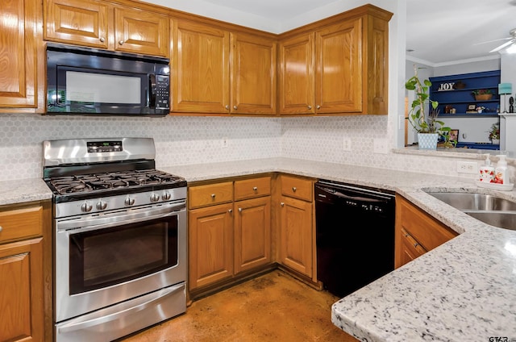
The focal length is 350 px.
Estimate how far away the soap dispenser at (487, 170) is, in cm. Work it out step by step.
Endpoints: (487, 154), (486, 183)
Actual size ≈ 17.0 cm
Size in the image = sqrt((487 - 486)^2 + (183 - 154)^2) = 29 px
Depth = focal length * actual size / size in the image = 350 * 17.0 / 29 = 205.2 cm
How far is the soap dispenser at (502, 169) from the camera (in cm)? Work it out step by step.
Endpoints: (501, 154), (502, 184)
Actual size ≈ 16.8 cm
Size in the image = sqrt((502 - 501)^2 + (184 - 154)^2) = 30 px
Depth = focal length * actual size / size in the image = 350 * 16.8 / 30 = 196.0 cm
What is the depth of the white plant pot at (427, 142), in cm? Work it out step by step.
Endpoints: (417, 141), (438, 141)
Actual size ≈ 15.8 cm
Size in the image = 438 - 417 = 21 px
Depth = focal length * actual size / size in the image = 350 * 15.8 / 21 = 263.3 cm
